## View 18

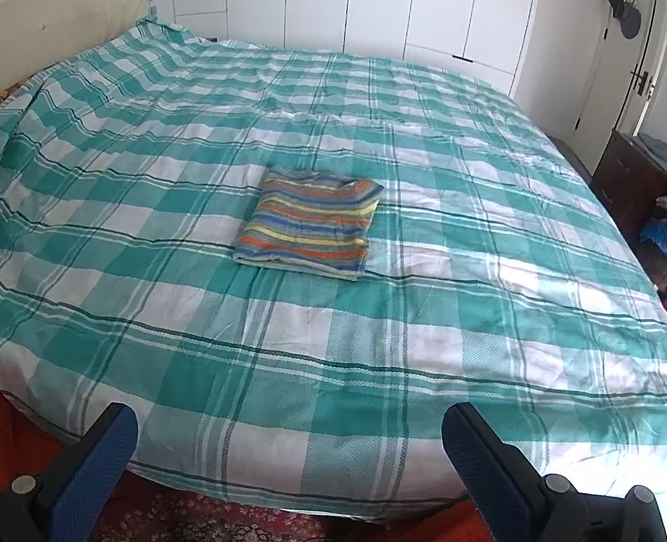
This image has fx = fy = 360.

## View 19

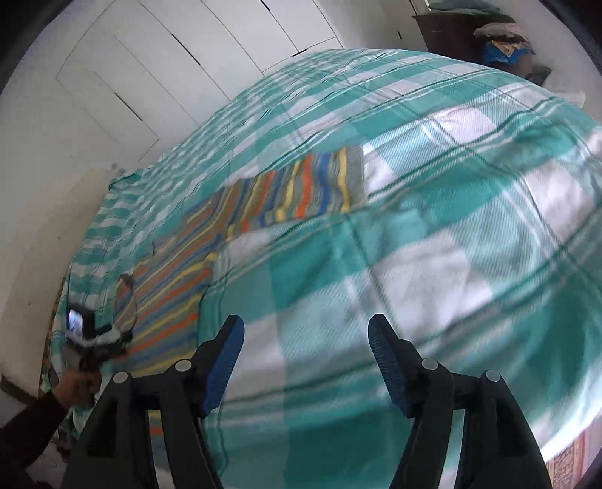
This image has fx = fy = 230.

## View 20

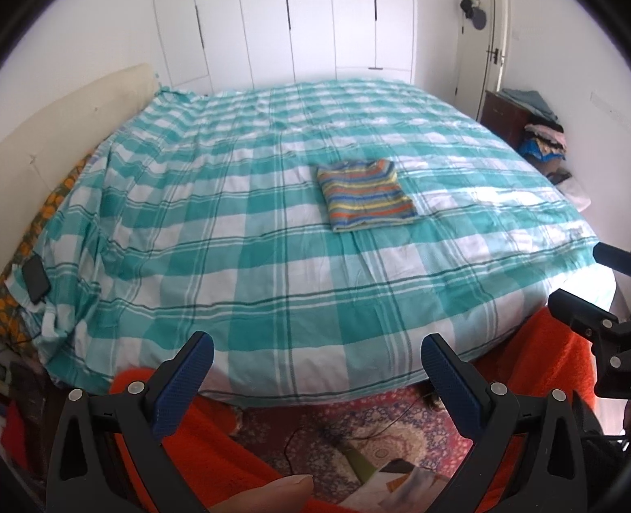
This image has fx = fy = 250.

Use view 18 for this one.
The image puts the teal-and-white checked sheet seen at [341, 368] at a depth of 40.7 centimetres.
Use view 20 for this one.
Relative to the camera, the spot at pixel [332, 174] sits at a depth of 63.8 centimetres.
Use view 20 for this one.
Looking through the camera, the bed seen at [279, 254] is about 48.8 centimetres away.
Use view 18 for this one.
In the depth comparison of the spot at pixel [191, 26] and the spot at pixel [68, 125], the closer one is the spot at pixel [68, 125].
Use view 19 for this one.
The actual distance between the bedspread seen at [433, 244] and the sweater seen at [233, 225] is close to 28.5 centimetres.
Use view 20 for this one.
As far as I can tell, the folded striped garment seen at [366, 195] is 58.4 centimetres from the camera.
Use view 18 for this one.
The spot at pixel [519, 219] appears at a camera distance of 68.6 centimetres.
